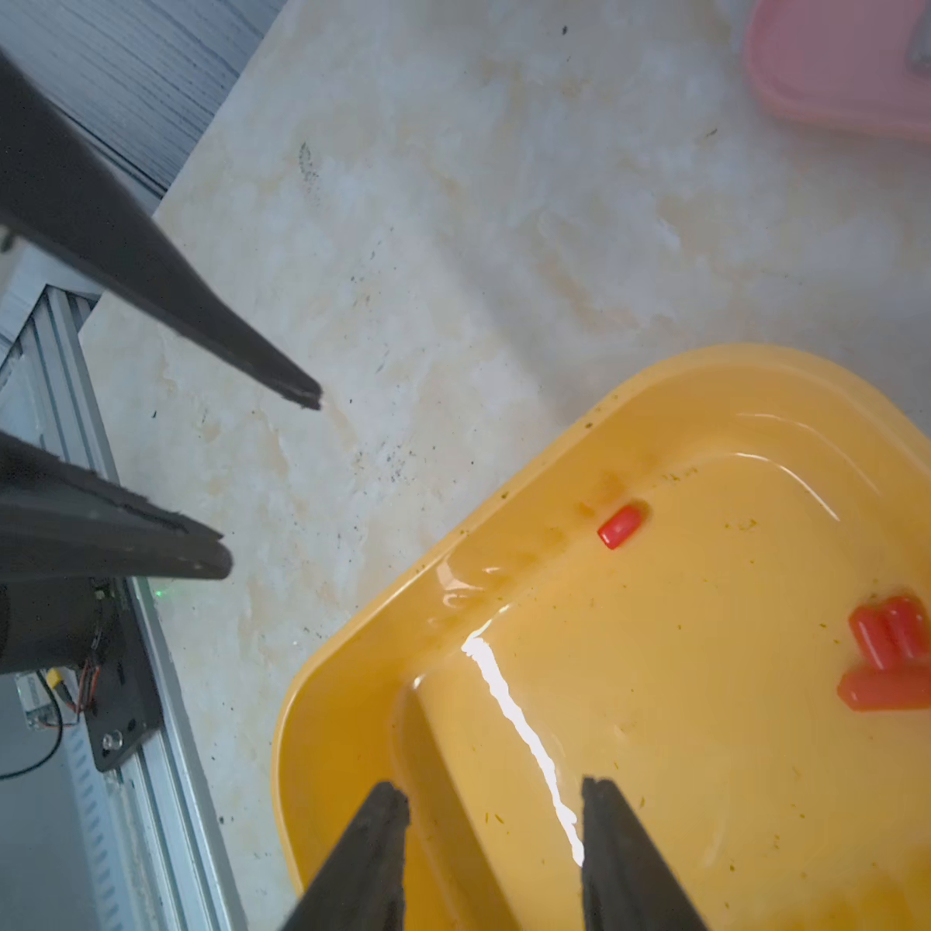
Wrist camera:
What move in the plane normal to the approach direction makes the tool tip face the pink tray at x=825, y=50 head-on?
12 cm right; 14 cm up.
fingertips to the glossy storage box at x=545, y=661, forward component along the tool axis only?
Roughly 11 cm.
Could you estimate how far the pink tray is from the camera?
Roughly 20 cm.
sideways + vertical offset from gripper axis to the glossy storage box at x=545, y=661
2 cm right; 8 cm down.
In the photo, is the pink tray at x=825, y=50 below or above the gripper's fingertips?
Above.
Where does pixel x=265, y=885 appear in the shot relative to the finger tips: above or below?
Below.
